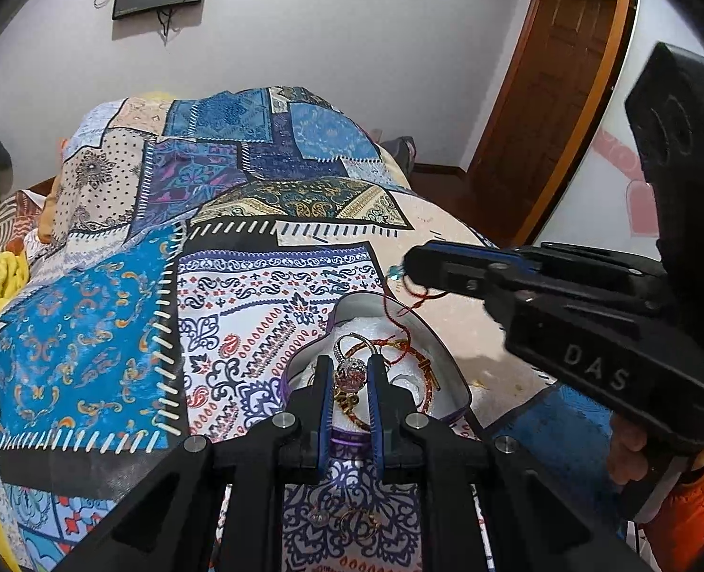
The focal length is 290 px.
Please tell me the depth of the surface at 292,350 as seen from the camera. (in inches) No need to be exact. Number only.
7

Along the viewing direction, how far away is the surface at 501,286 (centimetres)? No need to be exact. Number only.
9

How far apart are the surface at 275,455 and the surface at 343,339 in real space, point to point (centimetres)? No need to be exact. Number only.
10

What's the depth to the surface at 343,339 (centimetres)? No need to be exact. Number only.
17

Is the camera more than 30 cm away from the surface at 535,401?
No.

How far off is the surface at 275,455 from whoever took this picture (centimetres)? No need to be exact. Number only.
6

